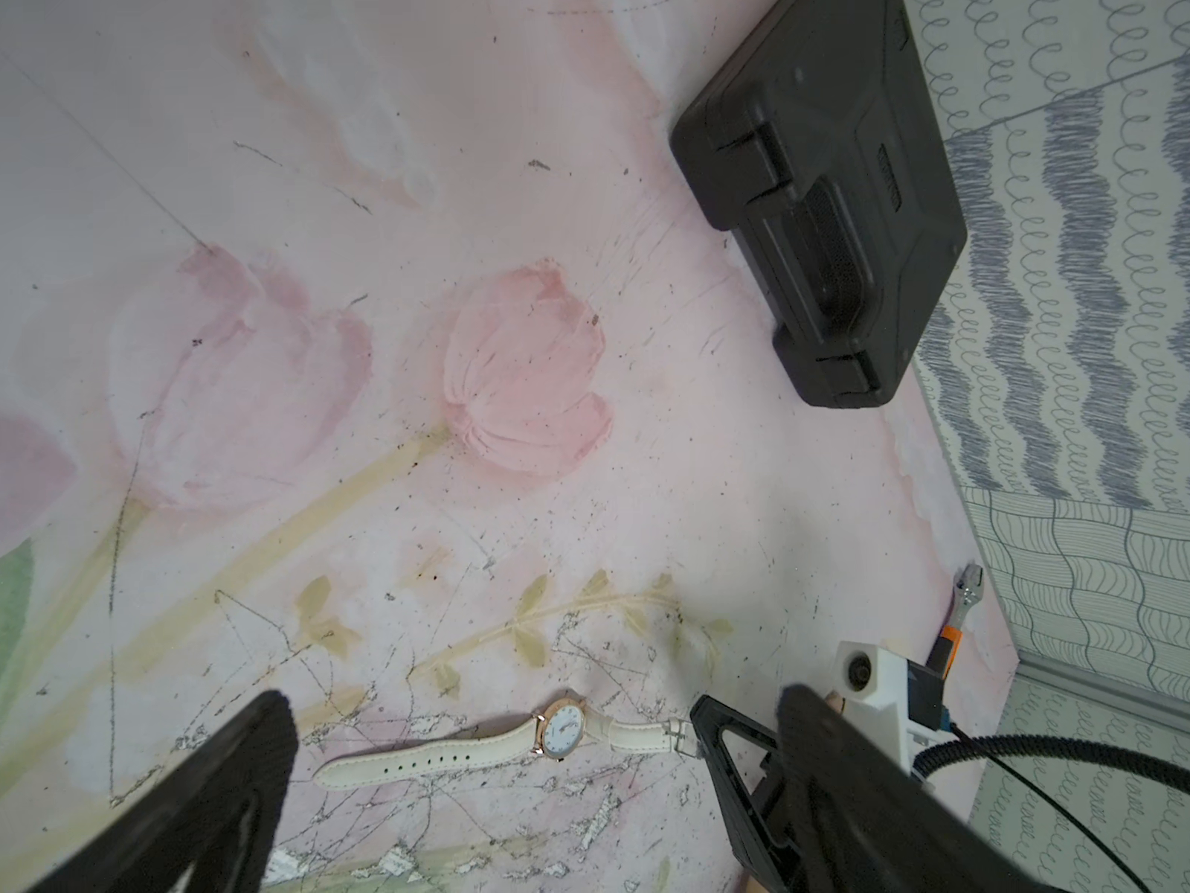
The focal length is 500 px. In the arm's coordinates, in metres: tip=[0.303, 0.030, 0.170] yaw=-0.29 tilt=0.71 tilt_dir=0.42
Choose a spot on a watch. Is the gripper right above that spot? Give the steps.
Watch: at (561, 723)
Going straight down, the gripper lands at: (347, 548)
Gap right in the picture ≈ 0.119 m
Gap up in the picture ≈ -0.113 m
Picture right, in the arm's axes = (cos(yaw), sin(yaw)) = (cos(-0.29), sin(-0.29)) = (0.958, -0.286)
Picture up, in the arm's axes = (-sin(yaw), cos(yaw)) = (0.286, 0.958)
Move = gap right × picture right + gap up × picture up = 0.119 × (0.958, -0.286) + (-0.113) × (0.286, 0.958) = (0.082, -0.142) m
Goal = tip + move = (0.303, 0.030) + (0.082, -0.142) = (0.385, -0.112) m
Length of the move = √(0.082² + (-0.142)²) = 0.164 m
Lined up (within 0.02 m)? 0.164 ≥ 0.02, so no
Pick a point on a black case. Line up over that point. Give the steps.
Black case: at (829, 202)
Going straight down, the gripper lands at: (347, 548)
Gap right in the picture ≈ 0.271 m
Gap up in the picture ≈ 0.179 m
Picture right, in the arm's axes = (cos(yaw), sin(yaw)) = (cos(-0.29), sin(-0.29)) = (0.958, -0.286)
Picture up, in the arm's axes = (-sin(yaw), cos(yaw)) = (0.286, 0.958)
Move = gap right × picture right + gap up × picture up = 0.271 × (0.958, -0.286) + 0.179 × (0.286, 0.958) = (0.311, 0.094) m
Goal = tip + move = (0.303, 0.030) + (0.311, 0.094) = (0.614, 0.124) m
Length of the move = √(0.311² + 0.094²) = 0.325 m
Lined up before the move (within 0.02 m)? 0.325 ≥ 0.02, so no
